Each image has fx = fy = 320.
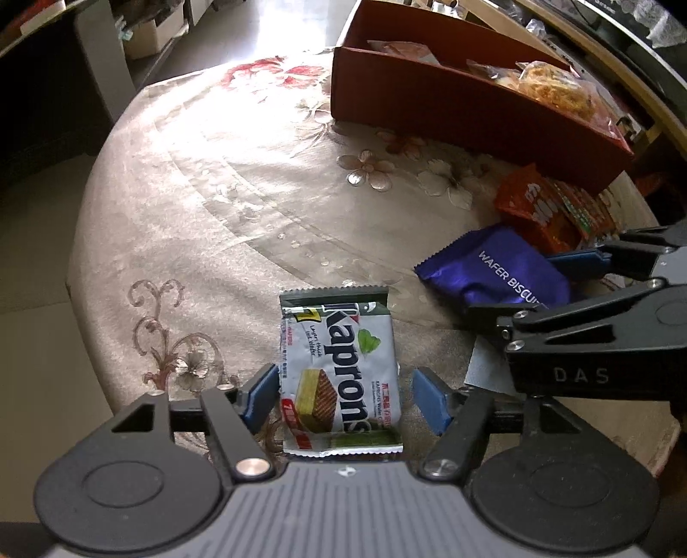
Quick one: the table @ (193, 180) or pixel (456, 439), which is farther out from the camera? Probably the table @ (193, 180).
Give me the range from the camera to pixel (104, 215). I'd say 180 mm.
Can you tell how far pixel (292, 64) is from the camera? 262 mm or so.
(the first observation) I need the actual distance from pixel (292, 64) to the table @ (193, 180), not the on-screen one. Best guess: 179 mm.
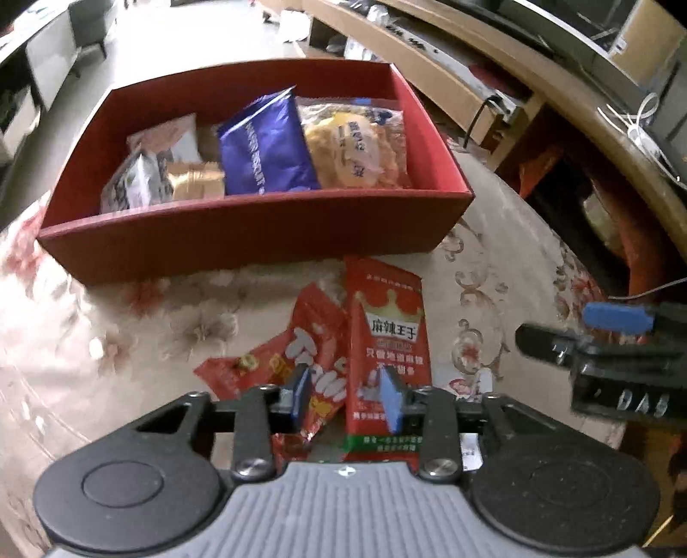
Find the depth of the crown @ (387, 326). About 187 mm from the camera.
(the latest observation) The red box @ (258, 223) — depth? 169 mm or so.
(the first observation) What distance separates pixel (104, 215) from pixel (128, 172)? I get 41 mm.
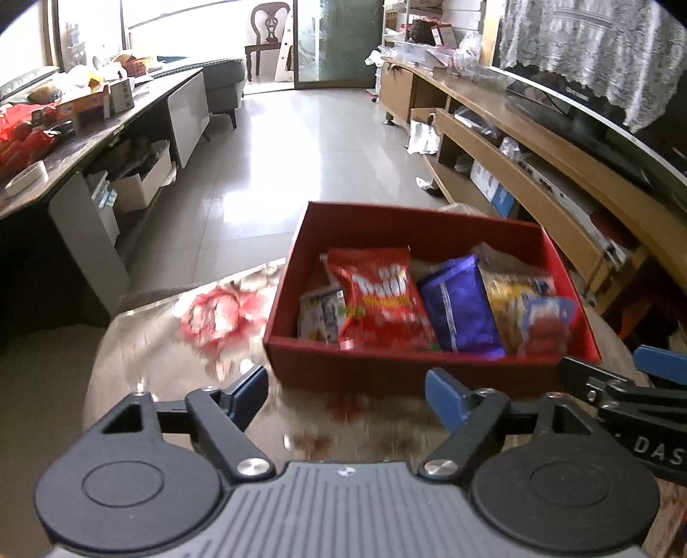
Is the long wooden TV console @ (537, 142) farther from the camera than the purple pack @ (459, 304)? Yes.
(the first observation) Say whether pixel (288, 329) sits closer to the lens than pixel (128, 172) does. Yes.
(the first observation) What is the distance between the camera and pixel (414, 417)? It's about 159 mm away.
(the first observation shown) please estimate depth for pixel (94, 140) Close to 369 mm.
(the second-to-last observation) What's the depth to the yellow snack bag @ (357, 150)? Roughly 199 mm.
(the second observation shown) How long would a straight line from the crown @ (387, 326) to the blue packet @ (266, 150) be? My estimate is 136 mm.
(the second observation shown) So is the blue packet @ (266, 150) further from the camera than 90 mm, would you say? Yes.
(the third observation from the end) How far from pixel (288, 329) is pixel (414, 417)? 81 mm or so.
